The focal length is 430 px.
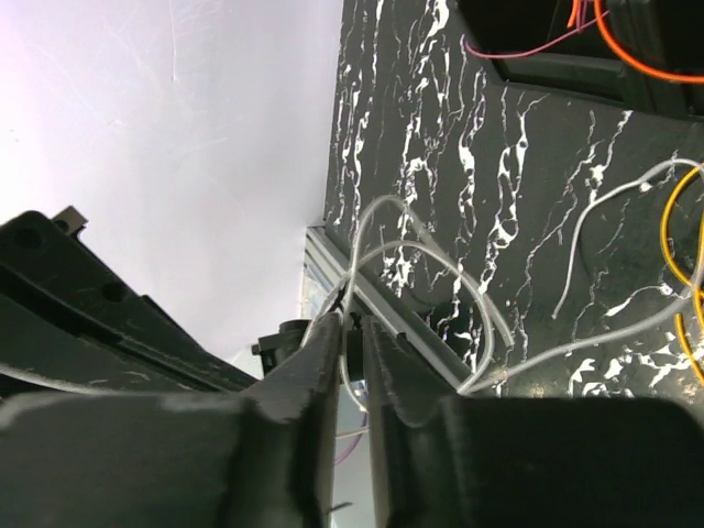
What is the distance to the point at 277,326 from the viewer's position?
849mm

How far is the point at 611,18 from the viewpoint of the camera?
0.176 m

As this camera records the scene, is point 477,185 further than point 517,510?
Yes

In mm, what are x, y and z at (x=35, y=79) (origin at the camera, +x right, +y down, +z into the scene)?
(-400, -236, 532)

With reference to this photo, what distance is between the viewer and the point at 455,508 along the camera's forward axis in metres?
0.034

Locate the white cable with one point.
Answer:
[424,246]

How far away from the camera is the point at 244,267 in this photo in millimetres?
765

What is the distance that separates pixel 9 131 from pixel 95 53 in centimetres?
15.0

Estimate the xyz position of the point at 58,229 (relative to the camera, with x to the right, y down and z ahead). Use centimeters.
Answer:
(-10.4, -1.4, 15.0)

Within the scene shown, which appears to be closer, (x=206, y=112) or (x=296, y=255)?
(x=206, y=112)

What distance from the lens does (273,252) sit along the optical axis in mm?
772

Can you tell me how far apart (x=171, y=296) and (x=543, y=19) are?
669 millimetres

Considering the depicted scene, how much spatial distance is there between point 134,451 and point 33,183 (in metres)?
0.709

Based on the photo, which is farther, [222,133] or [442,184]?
[222,133]

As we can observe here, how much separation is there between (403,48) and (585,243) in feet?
0.961

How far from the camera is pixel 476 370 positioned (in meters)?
0.383

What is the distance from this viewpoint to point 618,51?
0.182 metres

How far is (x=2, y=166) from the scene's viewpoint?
22.07 inches
